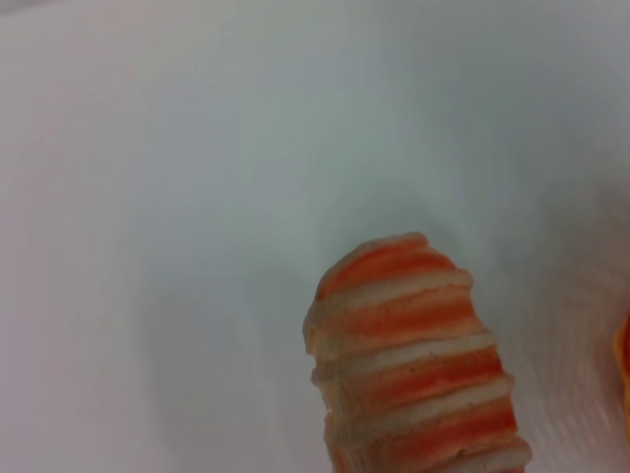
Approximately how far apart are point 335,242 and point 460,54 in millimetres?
119

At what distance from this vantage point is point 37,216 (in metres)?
0.251

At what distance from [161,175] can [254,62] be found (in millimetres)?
72

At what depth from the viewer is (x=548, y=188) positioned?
0.284 meters

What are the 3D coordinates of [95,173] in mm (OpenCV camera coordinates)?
(-91, -28, 259)

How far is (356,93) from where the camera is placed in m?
0.287

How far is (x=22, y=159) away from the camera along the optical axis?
0.846 feet

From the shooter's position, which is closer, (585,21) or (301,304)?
(301,304)

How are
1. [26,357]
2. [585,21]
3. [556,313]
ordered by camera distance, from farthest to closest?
[585,21]
[556,313]
[26,357]

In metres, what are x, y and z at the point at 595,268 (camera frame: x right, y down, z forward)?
(0.129, 0.013, 0.274)

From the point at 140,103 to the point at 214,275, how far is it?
0.284ft

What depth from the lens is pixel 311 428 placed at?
0.238 m

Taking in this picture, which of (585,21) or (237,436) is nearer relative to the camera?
(237,436)

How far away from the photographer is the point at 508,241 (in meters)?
0.273

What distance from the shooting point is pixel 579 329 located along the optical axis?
0.865 ft

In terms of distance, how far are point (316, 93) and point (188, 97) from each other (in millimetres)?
60

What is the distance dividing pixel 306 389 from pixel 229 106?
0.431 feet

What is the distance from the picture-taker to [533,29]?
310 millimetres

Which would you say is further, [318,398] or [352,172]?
[352,172]

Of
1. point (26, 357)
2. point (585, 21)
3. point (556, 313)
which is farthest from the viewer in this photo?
point (585, 21)

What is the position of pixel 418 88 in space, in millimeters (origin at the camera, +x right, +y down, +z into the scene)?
(54, -73, 292)

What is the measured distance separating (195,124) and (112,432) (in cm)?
13.4

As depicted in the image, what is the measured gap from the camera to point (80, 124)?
265 mm
